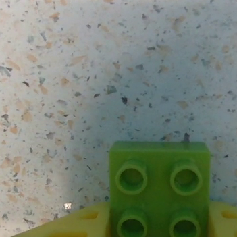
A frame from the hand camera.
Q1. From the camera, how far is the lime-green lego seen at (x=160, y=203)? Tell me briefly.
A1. About 80 mm from the camera.

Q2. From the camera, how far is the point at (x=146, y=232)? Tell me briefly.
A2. About 78 mm from the camera.

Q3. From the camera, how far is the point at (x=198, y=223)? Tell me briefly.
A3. About 76 mm from the camera.

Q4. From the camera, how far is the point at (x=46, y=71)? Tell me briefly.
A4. About 91 mm from the camera.

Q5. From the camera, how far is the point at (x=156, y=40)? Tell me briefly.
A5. About 83 mm from the camera.

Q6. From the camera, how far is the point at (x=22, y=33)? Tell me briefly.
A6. About 91 mm from the camera.

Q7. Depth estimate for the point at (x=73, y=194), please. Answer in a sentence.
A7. Its depth is about 97 mm.

